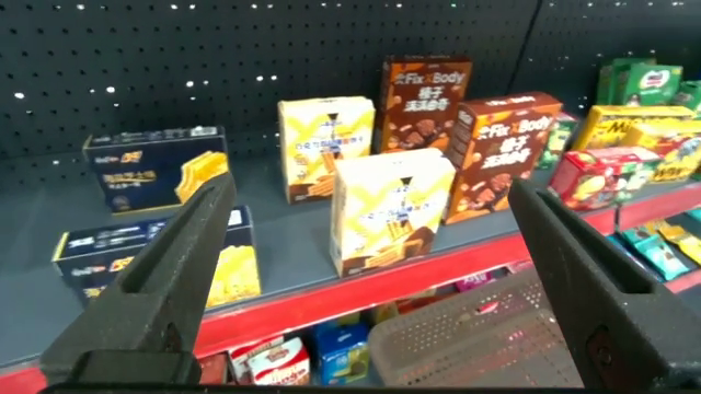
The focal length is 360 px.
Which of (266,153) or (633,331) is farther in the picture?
(266,153)

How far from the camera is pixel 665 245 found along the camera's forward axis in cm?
108.4

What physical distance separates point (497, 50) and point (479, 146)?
1.153ft

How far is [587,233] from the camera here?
0.092 metres

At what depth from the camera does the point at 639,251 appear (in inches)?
41.86

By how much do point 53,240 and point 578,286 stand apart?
1.854ft

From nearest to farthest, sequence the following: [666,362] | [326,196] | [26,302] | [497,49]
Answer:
[666,362], [26,302], [326,196], [497,49]

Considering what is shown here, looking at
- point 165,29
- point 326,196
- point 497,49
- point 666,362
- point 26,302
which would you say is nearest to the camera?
point 666,362

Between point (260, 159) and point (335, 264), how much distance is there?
11.09 inches

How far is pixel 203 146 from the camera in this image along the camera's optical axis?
0.485 meters

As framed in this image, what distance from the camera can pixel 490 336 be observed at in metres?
0.605

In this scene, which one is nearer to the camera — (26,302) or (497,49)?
(26,302)

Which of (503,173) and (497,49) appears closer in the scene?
(503,173)

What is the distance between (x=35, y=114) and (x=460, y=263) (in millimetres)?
614

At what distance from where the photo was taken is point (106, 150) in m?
0.441

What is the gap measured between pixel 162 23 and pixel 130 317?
0.511 metres

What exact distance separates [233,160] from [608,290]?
0.616 m

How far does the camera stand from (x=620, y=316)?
0.235ft

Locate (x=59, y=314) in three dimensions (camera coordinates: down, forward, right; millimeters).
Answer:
(118, 374, -298)

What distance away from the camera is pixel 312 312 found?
0.447m

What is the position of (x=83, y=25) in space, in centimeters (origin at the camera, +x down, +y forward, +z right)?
(-21.7, 43.4, -32.0)

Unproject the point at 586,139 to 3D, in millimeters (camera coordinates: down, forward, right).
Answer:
(-114, 644, 440)

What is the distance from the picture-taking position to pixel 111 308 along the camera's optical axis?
0.070 meters
